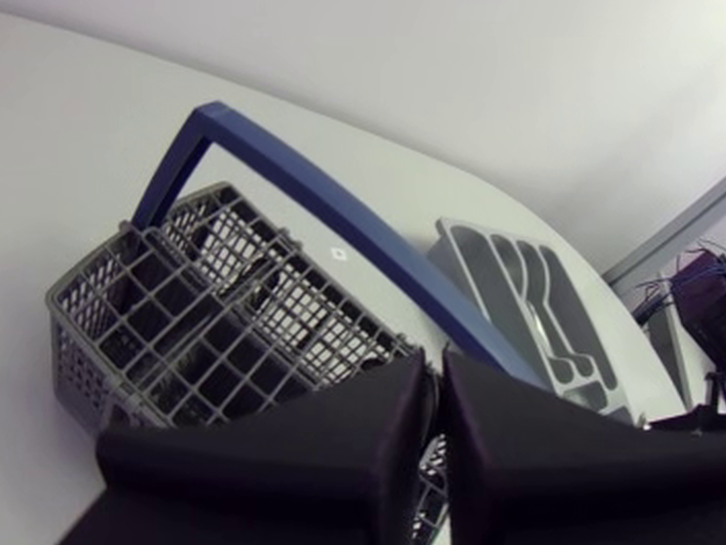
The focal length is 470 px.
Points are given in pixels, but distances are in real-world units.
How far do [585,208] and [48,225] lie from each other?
1.159m

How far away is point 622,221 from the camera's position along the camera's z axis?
1219mm

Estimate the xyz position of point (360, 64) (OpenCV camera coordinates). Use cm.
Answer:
(-0.9, -29.3, 61.6)

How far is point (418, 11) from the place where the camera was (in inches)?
21.94

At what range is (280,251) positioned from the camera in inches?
11.30

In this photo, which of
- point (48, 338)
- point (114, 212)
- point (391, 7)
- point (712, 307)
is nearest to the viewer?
point (48, 338)

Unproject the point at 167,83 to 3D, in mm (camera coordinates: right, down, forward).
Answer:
(-240, -217, 490)

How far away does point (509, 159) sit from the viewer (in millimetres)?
877

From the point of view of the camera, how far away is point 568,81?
72.3cm

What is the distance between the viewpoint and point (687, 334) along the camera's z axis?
1193mm

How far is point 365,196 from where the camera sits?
59.6 centimetres

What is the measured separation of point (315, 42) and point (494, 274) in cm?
39.0

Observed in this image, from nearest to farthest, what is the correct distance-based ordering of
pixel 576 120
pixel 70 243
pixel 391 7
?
pixel 70 243 → pixel 391 7 → pixel 576 120

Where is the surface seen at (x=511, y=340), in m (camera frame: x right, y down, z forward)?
(0.180, 0.085, 0.549)

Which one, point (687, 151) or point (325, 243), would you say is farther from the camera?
point (687, 151)

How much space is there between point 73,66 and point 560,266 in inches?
29.34

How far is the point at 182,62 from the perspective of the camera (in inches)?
21.15

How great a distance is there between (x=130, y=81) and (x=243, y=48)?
164mm

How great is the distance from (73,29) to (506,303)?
654 millimetres

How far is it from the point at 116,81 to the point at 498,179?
2.448 feet

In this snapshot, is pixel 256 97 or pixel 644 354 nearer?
pixel 256 97

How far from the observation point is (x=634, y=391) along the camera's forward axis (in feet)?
2.401

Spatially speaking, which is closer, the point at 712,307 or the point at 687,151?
the point at 687,151
